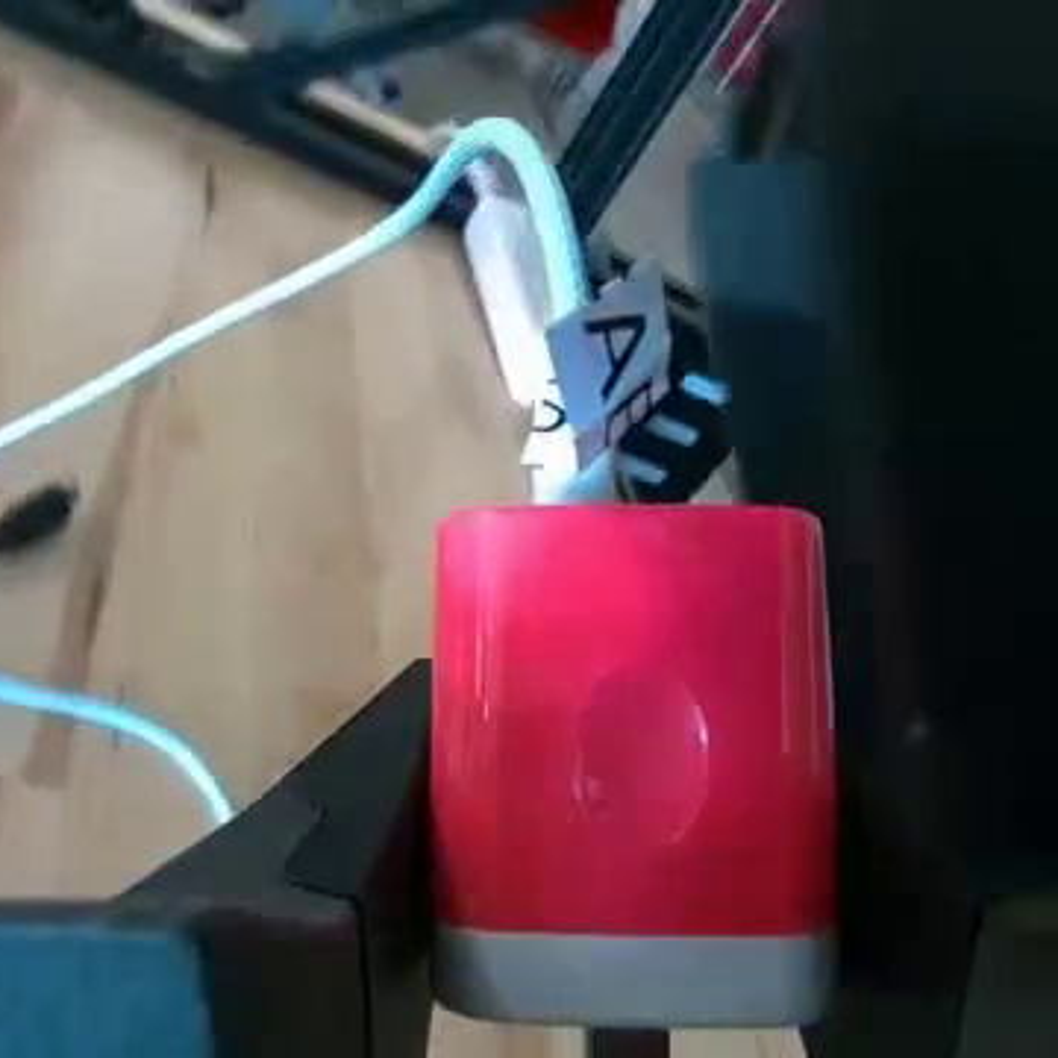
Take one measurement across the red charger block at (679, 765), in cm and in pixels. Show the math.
True size ≈ 3.0 cm
Edge pixels: (433, 765), (833, 765)
Size in pixels = 833 − 433 = 400 px
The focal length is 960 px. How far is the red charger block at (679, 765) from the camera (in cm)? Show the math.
Depth = focal length × true size / size in pixels = 960 × 3.0 / 400 = 7.2 cm
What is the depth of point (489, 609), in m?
0.07
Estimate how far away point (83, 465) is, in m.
0.31
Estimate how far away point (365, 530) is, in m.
0.36
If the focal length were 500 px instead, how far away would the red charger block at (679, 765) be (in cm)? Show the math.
Depth = focal length × true size / size in pixels = 500 × 3.0 / 400 = 3.8 cm
